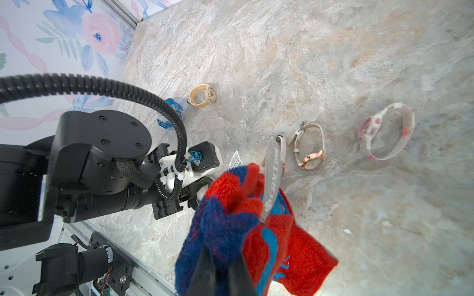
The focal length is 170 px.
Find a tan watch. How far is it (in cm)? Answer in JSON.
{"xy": [313, 160], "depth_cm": 24.9}
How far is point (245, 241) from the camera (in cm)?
7.3
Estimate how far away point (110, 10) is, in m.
0.657
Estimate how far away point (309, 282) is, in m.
0.220
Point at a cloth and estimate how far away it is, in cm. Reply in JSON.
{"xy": [255, 238], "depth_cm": 7.6}
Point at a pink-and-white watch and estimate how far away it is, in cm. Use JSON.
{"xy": [366, 134], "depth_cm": 20.8}
